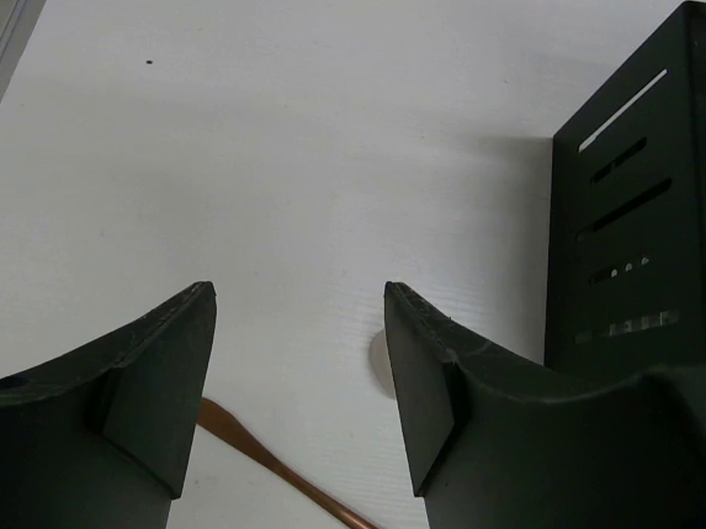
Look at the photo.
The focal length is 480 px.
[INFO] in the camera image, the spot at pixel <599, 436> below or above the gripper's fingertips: Below
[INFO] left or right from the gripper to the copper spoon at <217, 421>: Left
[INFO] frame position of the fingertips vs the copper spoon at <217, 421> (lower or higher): Higher
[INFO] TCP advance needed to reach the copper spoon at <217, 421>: 0.013 m
